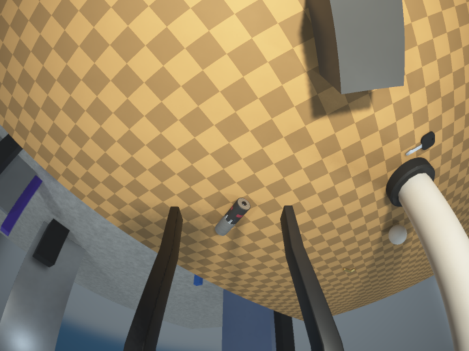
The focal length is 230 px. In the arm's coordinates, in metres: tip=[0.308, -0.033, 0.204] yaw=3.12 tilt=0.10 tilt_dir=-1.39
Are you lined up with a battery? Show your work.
Battery: pixel (232, 216)
Spot straight below the gripper: (233, 119)
Error right in the image: about -0.001 m
Error up in the image: about -0.135 m
Image right, in the arm's axes = (cos(yaw), sin(yaw)) = (cos(3.12), sin(3.12)) = (-1.000, 0.022)
Image up, in the arm's axes = (-sin(yaw), cos(yaw)) = (-0.022, -1.000)
Move = error right * image right + error up * image up = -0.001 * (-1.000, 0.022) + (-0.135) * (-0.022, -1.000) = (0.004, 0.135) m
Goal = tip + move = (0.308, -0.033) + (0.004, 0.135) = (0.312, 0.102) m
Distance to move = sqrt(0.004^2 + 0.135^2) = 0.135 m
Lined up (within 0.02 m)? 0.135 >= 0.02, so no
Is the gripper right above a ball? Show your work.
Ball: pixel (397, 234)
Spot straight below the gripper: (233, 119)
Error right in the image: about 0.309 m
Error up in the image: about -0.201 m
Image right, in the arm's axes = (cos(yaw), sin(yaw)) = (cos(3.12), sin(3.12)) = (-1.000, 0.022)
Image up, in the arm's axes = (-sin(yaw), cos(yaw)) = (-0.022, -1.000)
Move = error right * image right + error up * image up = 0.309 * (-1.000, 0.022) + (-0.201) * (-0.022, -1.000) = (-0.305, 0.208) m
Goal = tip + move = (0.308, -0.033) + (-0.305, 0.208) = (0.003, 0.175) m
Distance to move = sqrt((-0.305)^2 + 0.208^2) = 0.369 m
Lined up (within 0.02 m)? 0.369 >= 0.02, so no
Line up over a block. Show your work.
Block: pixel (359, 43)
Spot straight below the gripper: (233, 119)
Error right in the image: about 0.092 m
Error up in the image: about 0.096 m
Image right, in the arm's axes = (cos(yaw), sin(yaw)) = (cos(3.12), sin(3.12)) = (-1.000, 0.022)
Image up, in the arm's axes = (-sin(yaw), cos(yaw)) = (-0.022, -1.000)
Move = error right * image right + error up * image up = 0.092 * (-1.000, 0.022) + 0.096 * (-0.022, -1.000) = (-0.094, -0.094) m
Goal = tip + move = (0.308, -0.033) + (-0.094, -0.094) = (0.214, -0.127) m
Distance to move = sqrt((-0.094)^2 + (-0.094)^2) = 0.133 m
Lined up before the move (within 0.02 m)? 0.133 >= 0.02, so no
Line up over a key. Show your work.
Key: pixel (424, 143)
Spot straight below the gripper: (233, 119)
Error right in the image: about 0.266 m
Error up in the image: about -0.015 m
Image right, in the arm's axes = (cos(yaw), sin(yaw)) = (cos(3.12), sin(3.12)) = (-1.000, 0.022)
Image up, in the arm's axes = (-sin(yaw), cos(yaw)) = (-0.022, -1.000)
Move = error right * image right + error up * image up = 0.266 * (-1.000, 0.022) + (-0.015) * (-0.022, -1.000) = (-0.266, 0.021) m
Goal = tip + move = (0.308, -0.033) + (-0.266, 0.021) = (0.042, -0.012) m
Distance to move = sqrt((-0.266)^2 + 0.021^2) = 0.267 m
Lined up before the move (within 0.02 m)? 0.267 >= 0.02, so no
